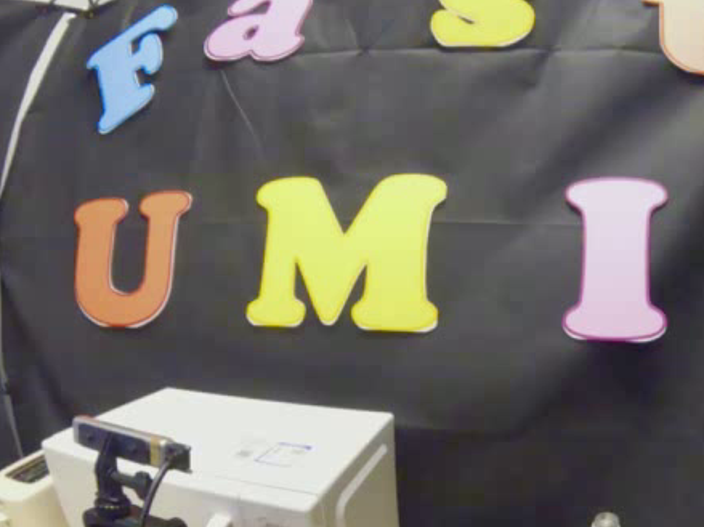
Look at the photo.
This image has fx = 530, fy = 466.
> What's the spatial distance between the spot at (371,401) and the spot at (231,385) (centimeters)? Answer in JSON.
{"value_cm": 27.8}
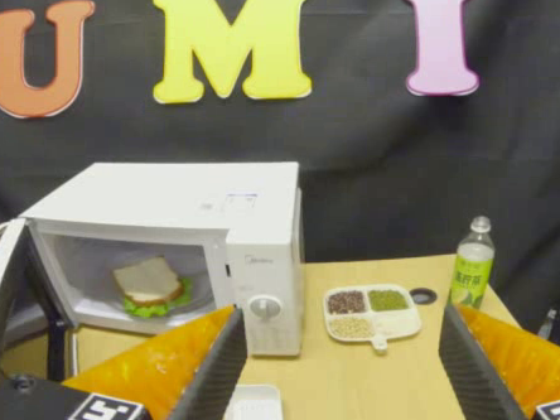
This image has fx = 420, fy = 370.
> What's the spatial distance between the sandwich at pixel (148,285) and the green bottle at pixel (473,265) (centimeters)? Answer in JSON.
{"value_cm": 53.9}
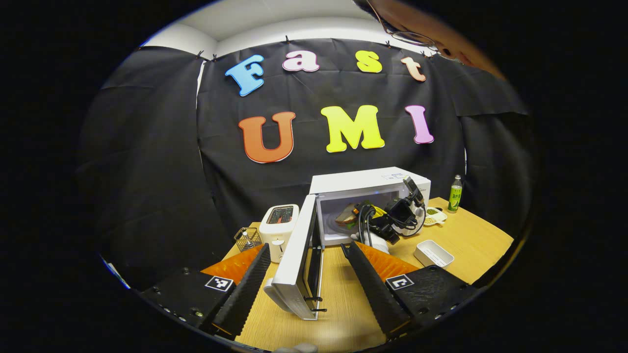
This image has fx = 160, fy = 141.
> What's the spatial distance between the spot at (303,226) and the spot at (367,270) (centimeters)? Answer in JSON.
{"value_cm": 18.7}
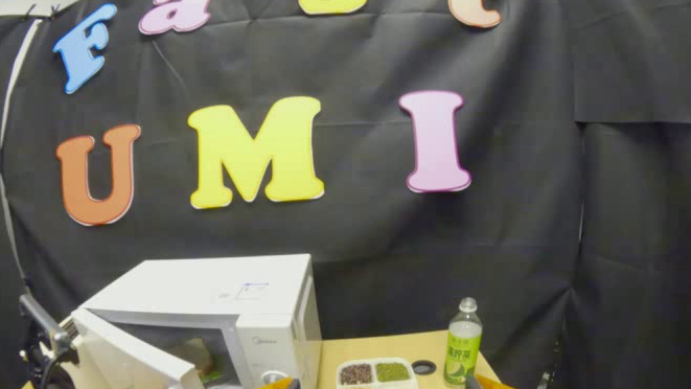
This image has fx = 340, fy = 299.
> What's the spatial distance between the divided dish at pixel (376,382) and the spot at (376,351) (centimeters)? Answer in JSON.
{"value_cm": 13.2}
